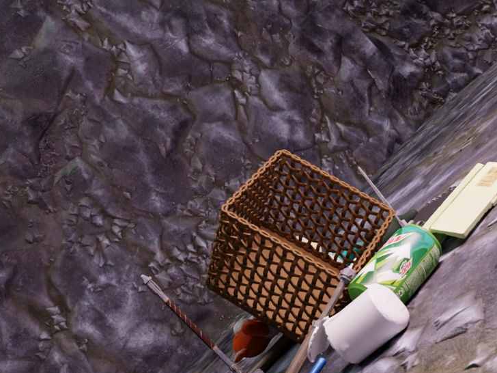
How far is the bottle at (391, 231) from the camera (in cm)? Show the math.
Edges: (373, 250), (417, 210)
Physical size across the line of sight ~ 13.2 cm
Apparent size = sqrt((417 - 373)**2 + (250 - 210)**2) = 59 px
Focal length ~ 630 px
Depth = focal length * physical size / apparent size = 630 * 13.2 / 59 = 140.9 cm
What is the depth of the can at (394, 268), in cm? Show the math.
Edges: (417, 225), (351, 299)
Physical size across the line of sight ~ 15.2 cm
Apparent size = sqrt((417 - 351)**2 + (299 - 225)**2) = 99 px
Depth = focal length * physical size / apparent size = 630 * 15.2 / 99 = 96.7 cm
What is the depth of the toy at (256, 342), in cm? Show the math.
Edges: (254, 317), (254, 357)
Physical size across the line of sight ~ 8.9 cm
Apparent size = 357 - 317 = 40 px
Depth = focal length * physical size / apparent size = 630 * 8.9 / 40 = 140.2 cm
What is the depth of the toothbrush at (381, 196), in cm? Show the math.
Edges: (356, 167), (405, 226)
Physical size across the line of sight ~ 16.5 cm
Apparent size = sqrt((405 - 356)**2 + (226 - 167)**2) = 77 px
Depth = focal length * physical size / apparent size = 630 * 16.5 / 77 = 135.0 cm
